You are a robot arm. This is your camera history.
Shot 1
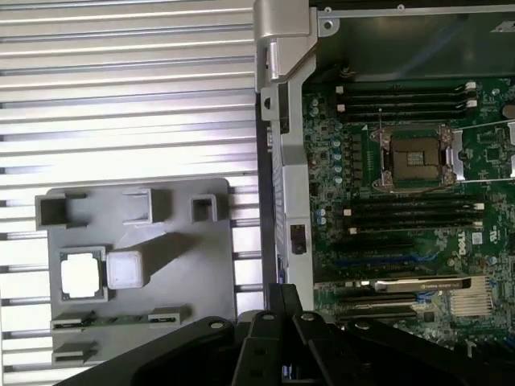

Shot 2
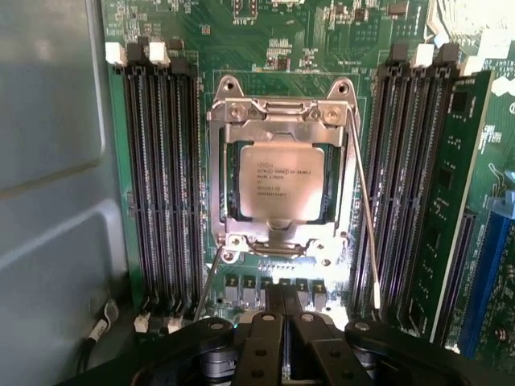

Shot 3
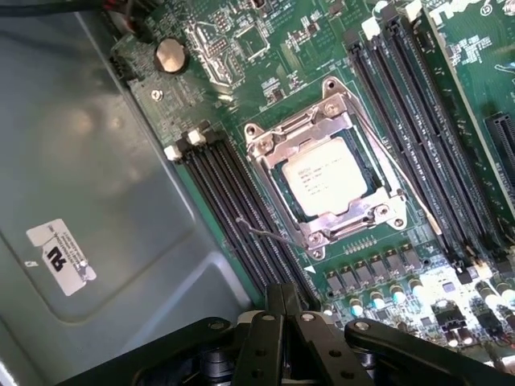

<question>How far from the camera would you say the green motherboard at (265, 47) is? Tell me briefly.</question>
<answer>From the lens, the green motherboard at (265, 47) is about 19.0 cm away.</answer>
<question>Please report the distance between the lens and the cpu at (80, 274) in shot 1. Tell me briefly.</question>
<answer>Along the camera's viewing axis, the cpu at (80, 274) in shot 1 is 35.5 cm out.</answer>
